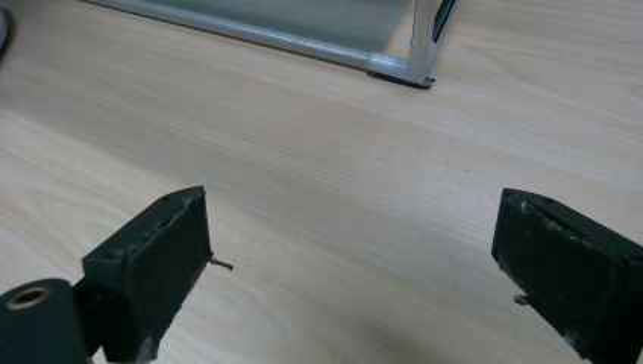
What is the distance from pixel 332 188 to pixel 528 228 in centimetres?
10.4

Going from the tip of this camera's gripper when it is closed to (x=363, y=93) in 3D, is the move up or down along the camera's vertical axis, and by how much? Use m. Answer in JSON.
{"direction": "up", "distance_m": 0.060}

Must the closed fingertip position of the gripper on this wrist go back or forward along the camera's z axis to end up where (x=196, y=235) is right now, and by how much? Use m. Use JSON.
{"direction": "back", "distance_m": 0.028}

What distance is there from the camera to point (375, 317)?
14.1 cm

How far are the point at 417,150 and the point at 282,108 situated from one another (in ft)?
0.28

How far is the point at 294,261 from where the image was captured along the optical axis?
0.514 ft

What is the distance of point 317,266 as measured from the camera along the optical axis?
0.15 meters

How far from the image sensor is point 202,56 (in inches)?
9.11

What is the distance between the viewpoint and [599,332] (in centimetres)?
6.1

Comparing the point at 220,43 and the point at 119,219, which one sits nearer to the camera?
the point at 119,219

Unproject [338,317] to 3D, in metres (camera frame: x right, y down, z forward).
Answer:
(0.008, 0.059, 0.143)

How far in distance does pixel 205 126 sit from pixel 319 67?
0.08m

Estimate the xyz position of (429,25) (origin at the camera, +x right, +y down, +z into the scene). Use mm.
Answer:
(55, -79, 166)

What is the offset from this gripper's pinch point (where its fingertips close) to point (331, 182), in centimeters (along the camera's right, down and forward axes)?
(-0.3, -0.6, 6.2)

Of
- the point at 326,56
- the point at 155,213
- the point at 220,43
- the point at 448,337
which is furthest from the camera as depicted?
the point at 220,43

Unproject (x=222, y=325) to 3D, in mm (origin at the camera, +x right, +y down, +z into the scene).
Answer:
(-44, 64, 147)

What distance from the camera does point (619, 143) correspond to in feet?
0.55

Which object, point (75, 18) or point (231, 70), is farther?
point (75, 18)

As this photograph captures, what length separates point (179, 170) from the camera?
0.619ft

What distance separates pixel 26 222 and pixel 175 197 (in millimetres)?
165

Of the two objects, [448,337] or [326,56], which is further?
[326,56]

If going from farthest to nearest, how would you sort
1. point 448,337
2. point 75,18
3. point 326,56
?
point 75,18
point 326,56
point 448,337

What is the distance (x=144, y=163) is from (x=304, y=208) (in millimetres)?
102

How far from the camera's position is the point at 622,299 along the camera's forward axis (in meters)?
0.06

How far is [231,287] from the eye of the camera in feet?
0.51

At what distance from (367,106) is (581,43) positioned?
0.14 metres

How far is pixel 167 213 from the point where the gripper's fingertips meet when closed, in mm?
58
